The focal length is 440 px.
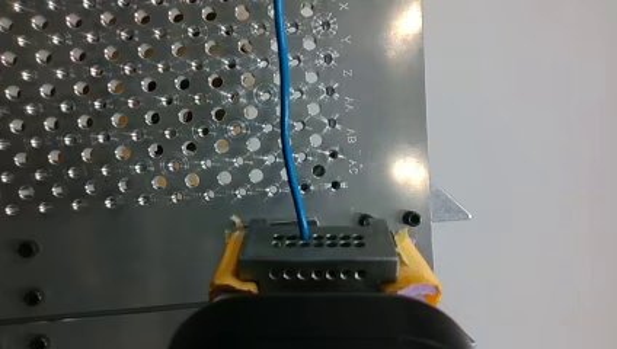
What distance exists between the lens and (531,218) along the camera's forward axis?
32.0cm

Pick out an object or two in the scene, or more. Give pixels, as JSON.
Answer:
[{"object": "black connector", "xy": [317, 256]}, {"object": "blue cable", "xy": [288, 131]}]

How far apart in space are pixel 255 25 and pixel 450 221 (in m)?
0.187

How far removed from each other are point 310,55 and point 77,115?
0.147 m

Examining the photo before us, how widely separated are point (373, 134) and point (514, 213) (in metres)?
0.125

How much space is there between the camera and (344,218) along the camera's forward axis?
0.284 metres

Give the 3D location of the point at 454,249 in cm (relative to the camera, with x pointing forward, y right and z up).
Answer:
(31.7, 10.4, -4.5)

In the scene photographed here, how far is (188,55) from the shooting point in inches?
10.57

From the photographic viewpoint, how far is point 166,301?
0.280 metres

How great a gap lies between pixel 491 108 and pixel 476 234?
0.296ft

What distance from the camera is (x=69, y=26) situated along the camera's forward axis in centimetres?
26.3

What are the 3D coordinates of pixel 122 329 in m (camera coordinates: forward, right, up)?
(0.279, -0.119, -0.090)

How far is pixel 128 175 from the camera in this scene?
0.892ft

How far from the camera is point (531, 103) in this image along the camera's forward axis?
1.011 feet

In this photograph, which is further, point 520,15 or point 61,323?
point 520,15

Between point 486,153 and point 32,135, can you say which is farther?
point 486,153

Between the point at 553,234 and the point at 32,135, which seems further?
the point at 553,234

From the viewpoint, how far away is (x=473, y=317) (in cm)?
33.0
